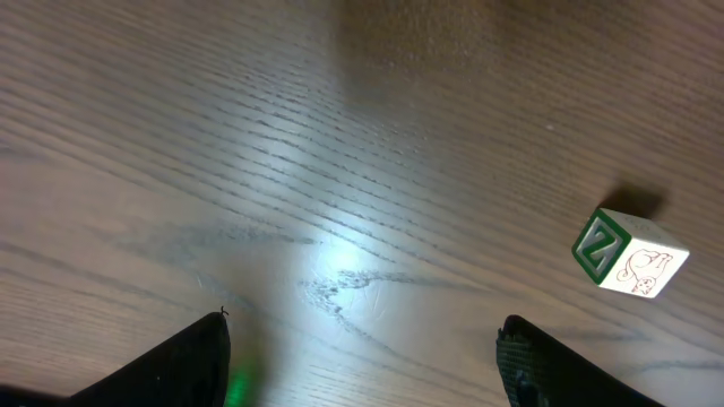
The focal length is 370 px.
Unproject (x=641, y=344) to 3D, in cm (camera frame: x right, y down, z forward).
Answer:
(18.0, 9.1, 23.6)

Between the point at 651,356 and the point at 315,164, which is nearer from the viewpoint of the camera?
the point at 315,164

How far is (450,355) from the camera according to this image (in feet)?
0.796

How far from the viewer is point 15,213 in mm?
196

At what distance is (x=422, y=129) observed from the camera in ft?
0.567

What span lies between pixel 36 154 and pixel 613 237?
0.285 metres

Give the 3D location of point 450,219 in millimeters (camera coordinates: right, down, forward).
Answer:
(46, 8, 195)

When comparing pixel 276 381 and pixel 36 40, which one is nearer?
pixel 36 40

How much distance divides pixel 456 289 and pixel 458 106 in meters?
0.108

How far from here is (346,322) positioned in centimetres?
23.0

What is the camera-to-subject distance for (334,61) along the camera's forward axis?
159 mm

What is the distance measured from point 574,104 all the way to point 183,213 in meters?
0.200

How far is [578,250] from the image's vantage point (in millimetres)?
196

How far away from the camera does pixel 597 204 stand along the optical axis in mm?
189

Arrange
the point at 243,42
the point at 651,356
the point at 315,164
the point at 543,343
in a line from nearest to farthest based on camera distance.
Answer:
the point at 543,343
the point at 243,42
the point at 315,164
the point at 651,356

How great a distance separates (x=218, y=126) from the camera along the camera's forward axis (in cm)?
17.3

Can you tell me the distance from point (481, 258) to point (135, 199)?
0.622 feet

